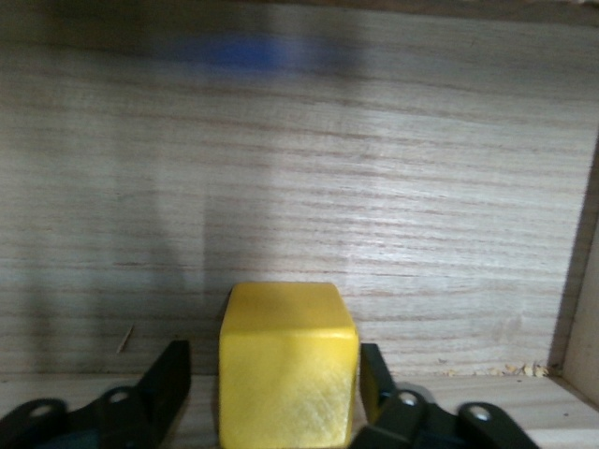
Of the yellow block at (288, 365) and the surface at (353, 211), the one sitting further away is the surface at (353, 211).
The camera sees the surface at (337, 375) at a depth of 13 centimetres.
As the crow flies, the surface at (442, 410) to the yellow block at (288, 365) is 5 centimetres.
